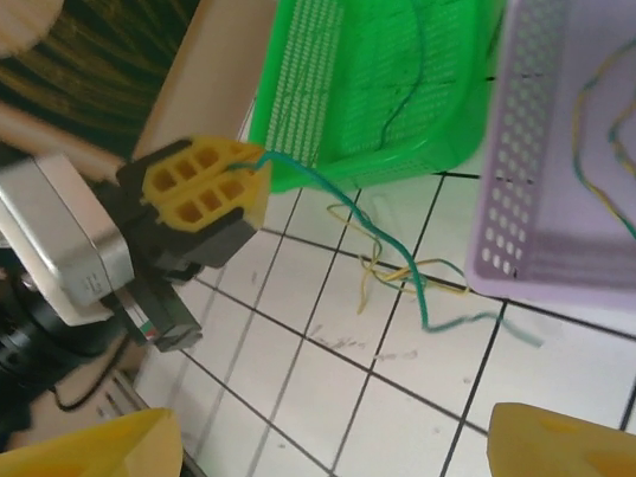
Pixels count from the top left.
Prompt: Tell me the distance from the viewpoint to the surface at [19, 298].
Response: Around 21 cm

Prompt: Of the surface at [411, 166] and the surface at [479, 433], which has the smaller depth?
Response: The surface at [479, 433]

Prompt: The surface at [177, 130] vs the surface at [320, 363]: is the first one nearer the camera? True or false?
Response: False

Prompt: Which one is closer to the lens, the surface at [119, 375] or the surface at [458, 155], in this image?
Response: The surface at [458, 155]

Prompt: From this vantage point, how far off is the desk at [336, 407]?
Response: Around 44 cm

